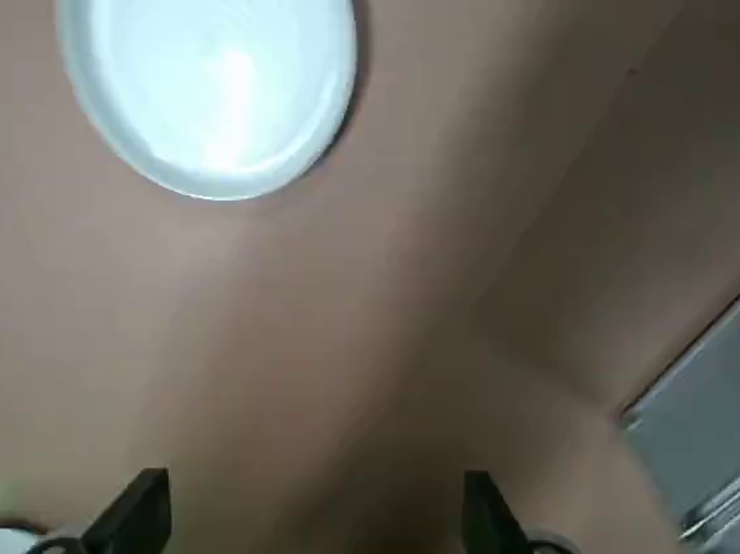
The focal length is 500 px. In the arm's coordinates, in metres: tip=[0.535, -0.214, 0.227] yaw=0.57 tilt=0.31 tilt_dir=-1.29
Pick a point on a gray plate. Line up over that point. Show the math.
Gray plate: at (210, 91)
Spot straight below the gripper: (368, 254)
Offset right in the image ≈ -0.105 m
Offset up in the image ≈ 0.111 m
Image right, in the arm's axes = (cos(yaw), sin(yaw)) = (cos(0.57), sin(0.57)) = (0.842, 0.540)
Image up, in the arm's axes = (-sin(yaw), cos(yaw)) = (-0.540, 0.842)
Move = offset right * image right + offset up * image up = -0.105 * (0.842, 0.540) + 0.111 * (-0.540, 0.842) = (-0.148, 0.037) m
Goal = tip + move = (0.535, -0.214) + (-0.148, 0.037) = (0.387, -0.177) m
Distance to move = sqrt((-0.148)^2 + 0.037^2) = 0.153 m
Lined up before the move (within 0.02 m)? 0.153 >= 0.02, so no
